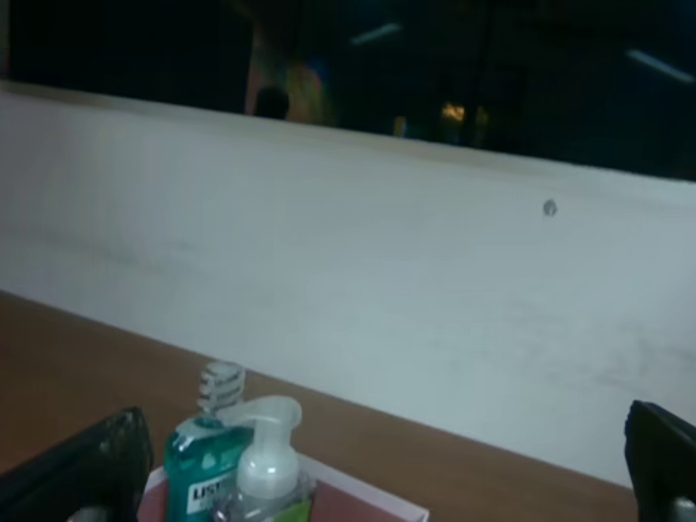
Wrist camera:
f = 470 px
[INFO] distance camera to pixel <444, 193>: 61.7 centimetres
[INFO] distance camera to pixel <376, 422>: 65.6 centimetres
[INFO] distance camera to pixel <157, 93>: 77.8 centimetres
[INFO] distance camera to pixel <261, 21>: 69.9 centimetres
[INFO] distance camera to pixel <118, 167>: 80.8 centimetres
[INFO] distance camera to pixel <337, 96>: 67.2 centimetres
